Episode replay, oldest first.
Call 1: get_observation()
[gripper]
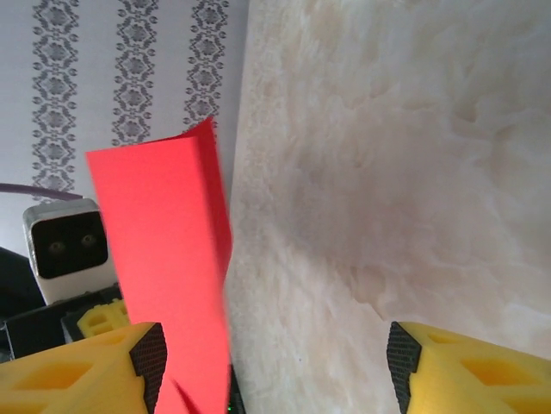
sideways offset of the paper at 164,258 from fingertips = left 4.1 centimeters
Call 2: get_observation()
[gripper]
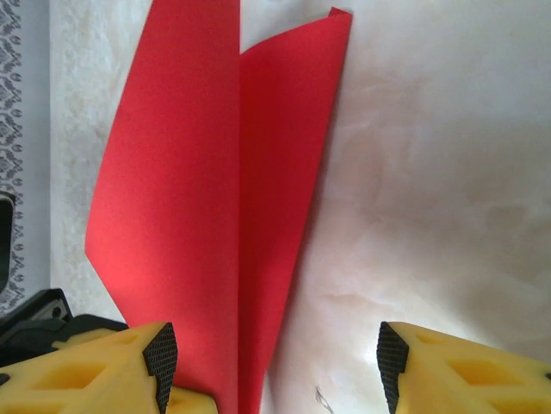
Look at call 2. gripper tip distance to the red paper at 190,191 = 5.4 centimeters
